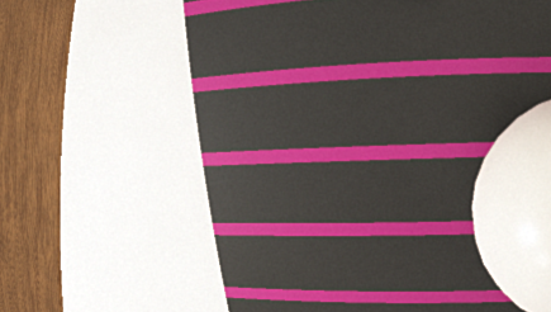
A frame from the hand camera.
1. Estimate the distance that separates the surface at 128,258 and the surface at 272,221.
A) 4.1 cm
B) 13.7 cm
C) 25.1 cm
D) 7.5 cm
D) 7.5 cm
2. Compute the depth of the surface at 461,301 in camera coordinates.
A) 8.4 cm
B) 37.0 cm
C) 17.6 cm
C) 17.6 cm
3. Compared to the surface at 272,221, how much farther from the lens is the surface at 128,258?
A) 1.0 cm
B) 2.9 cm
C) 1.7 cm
B) 2.9 cm
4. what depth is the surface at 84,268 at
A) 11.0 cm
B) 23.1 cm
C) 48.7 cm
B) 23.1 cm
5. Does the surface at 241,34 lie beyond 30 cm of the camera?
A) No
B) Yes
A) No
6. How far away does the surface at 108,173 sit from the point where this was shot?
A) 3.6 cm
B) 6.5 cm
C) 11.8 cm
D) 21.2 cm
D) 21.2 cm
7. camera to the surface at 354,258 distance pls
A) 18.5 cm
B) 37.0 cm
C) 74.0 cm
A) 18.5 cm
